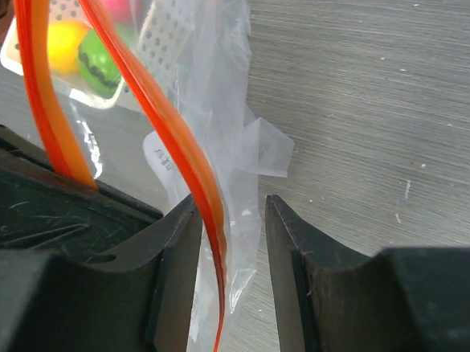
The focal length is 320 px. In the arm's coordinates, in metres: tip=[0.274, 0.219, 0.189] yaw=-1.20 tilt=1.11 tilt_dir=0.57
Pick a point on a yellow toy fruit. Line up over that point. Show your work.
Yellow toy fruit: at (66, 34)
Spot straight below the gripper: (232, 200)
Error right in the picture ≈ -0.251 m
Error up in the picture ≈ 0.206 m
Picture right, in the arm's axes = (cos(yaw), sin(yaw)) = (cos(-1.20), sin(-1.20)) = (0.362, -0.932)
Picture up, in the arm's axes = (-sin(yaw), cos(yaw)) = (0.932, 0.362)
Move = error right × picture right + error up × picture up = -0.251 × (0.362, -0.932) + 0.206 × (0.932, 0.362) = (0.101, 0.309) m
New position = tip + move = (0.274, 0.219) + (0.101, 0.309) = (0.375, 0.528) m
Distance to move = √(0.101² + 0.309²) = 0.325 m
Lined up already (within 0.02 m)? 0.325 ≥ 0.02, so no
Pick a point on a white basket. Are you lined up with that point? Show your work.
White basket: at (167, 26)
Spot straight below the gripper: (232, 200)
Error right in the picture ≈ -0.138 m
Error up in the picture ≈ 0.213 m
Picture right, in the arm's axes = (cos(yaw), sin(yaw)) = (cos(-1.20), sin(-1.20)) = (0.362, -0.932)
Picture up, in the arm's axes = (-sin(yaw), cos(yaw)) = (0.932, 0.362)
Move = error right × picture right + error up × picture up = -0.138 × (0.362, -0.932) + 0.213 × (0.932, 0.362) = (0.149, 0.206) m
New position = tip + move = (0.274, 0.219) + (0.149, 0.206) = (0.423, 0.425) m
Distance to move = √(0.149² + 0.206²) = 0.254 m
Lined up (within 0.02 m)? 0.254 ≥ 0.02, so no
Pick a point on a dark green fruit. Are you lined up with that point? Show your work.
Dark green fruit: at (96, 64)
Spot straight below the gripper: (232, 200)
Error right in the picture ≈ -0.194 m
Error up in the picture ≈ 0.154 m
Picture right, in the arm's axes = (cos(yaw), sin(yaw)) = (cos(-1.20), sin(-1.20)) = (0.362, -0.932)
Picture up, in the arm's axes = (-sin(yaw), cos(yaw)) = (0.932, 0.362)
Move = error right × picture right + error up × picture up = -0.194 × (0.362, -0.932) + 0.154 × (0.932, 0.362) = (0.073, 0.237) m
New position = tip + move = (0.274, 0.219) + (0.073, 0.237) = (0.347, 0.456) m
Distance to move = √(0.073² + 0.237²) = 0.248 m
Lined up (within 0.02 m)? 0.248 ≥ 0.02, so no
